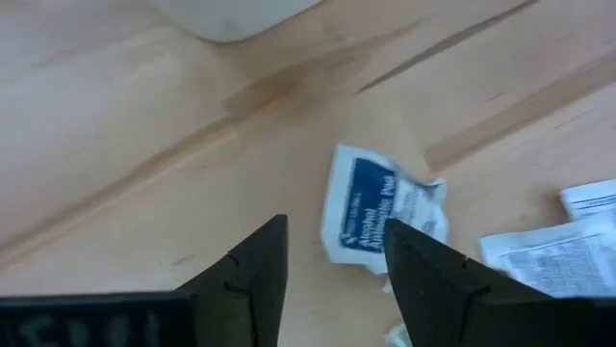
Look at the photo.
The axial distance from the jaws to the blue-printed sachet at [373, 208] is 0.02 m.
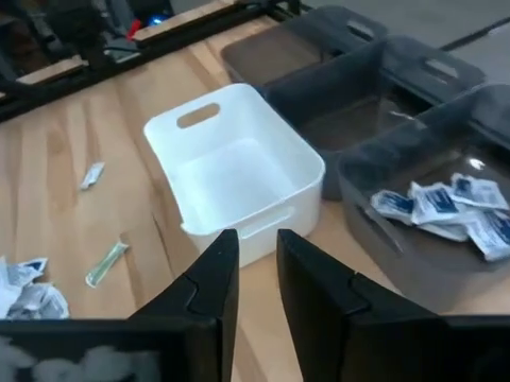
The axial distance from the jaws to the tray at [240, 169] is 0.32 m.
